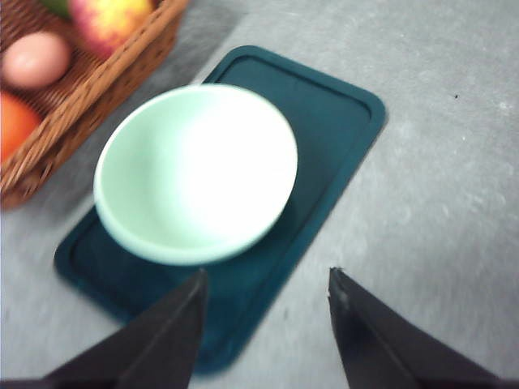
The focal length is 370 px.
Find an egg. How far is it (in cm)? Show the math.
Location: (36, 60)
Edges: (36, 32), (36, 87)
Apparent size = 87 − 32 = 55 px
Real size ≈ 4.9 cm
Depth = focal length × real size ÷ apparent size = 370 × 4.9 ÷ 55 = 33.0 cm
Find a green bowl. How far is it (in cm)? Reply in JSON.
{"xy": [195, 172], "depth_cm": 29.2}
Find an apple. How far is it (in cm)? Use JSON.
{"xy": [105, 22], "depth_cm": 30.2}
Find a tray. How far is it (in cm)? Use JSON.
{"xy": [336, 117], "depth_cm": 31.9}
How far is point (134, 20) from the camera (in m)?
0.308
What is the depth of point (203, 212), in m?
0.287
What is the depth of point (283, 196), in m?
0.228
